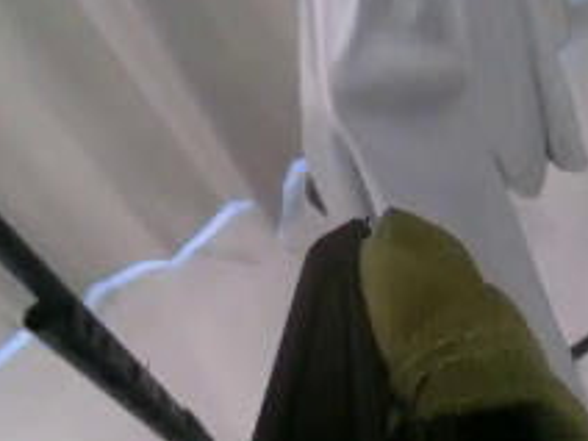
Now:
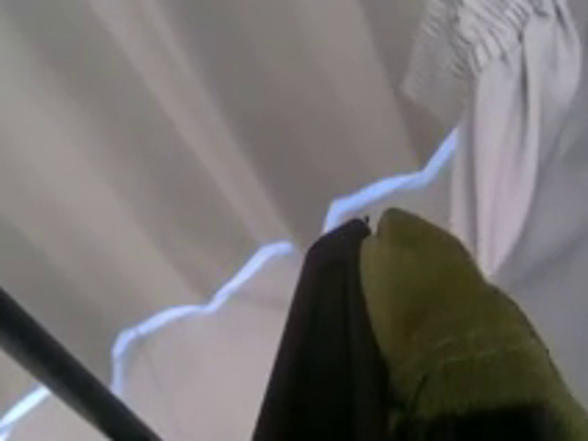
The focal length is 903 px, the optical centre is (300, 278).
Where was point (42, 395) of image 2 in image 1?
[20, 343]
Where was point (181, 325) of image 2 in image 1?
[150, 280]
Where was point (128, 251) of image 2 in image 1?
[97, 204]
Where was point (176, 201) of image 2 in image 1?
[140, 155]
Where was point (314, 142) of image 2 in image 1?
[271, 100]
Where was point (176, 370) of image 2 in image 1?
[144, 320]
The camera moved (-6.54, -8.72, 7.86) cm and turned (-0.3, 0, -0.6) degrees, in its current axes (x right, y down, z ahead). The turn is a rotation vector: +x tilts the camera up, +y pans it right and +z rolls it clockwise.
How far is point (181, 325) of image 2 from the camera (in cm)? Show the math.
Match in image 1: (150, 280)
Lens distortion: small
Without the rotation = (150, 280) rotated by (0.3, 0, 0.6) degrees = (150, 274)
Parallax in y = 274 − 325 = -51 px
Pixels from centre = 274 − 278 = -4 px
Depth = (focal length × move down − pixels from centre × move ahead) / parallax = (903 × (-8.72) − (-4) × 7.86) / (-51) = (-7874.16 − (-31.44)) / (-51) = -7842.72 / (-51) = 153.8 cm
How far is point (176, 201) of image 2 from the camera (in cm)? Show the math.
Match in image 1: (140, 155)
Lens distortion: small
Without the rotation = (140, 155) rotated by (0.3, 0, 0.6) degrees = (141, 149)
Parallax in y = 149 − 201 = -52 px
Pixels from centre = 149 − 278 = -129 px
Depth = (focal length × move down − pixels from centre × move ahead) / parallax = (903 × (-8.72) − (-129) × 7.86) / (-52) = (-7874.16 − (-1013.94)) / (-52) = -6860.22 / (-52) = 131.9 cm
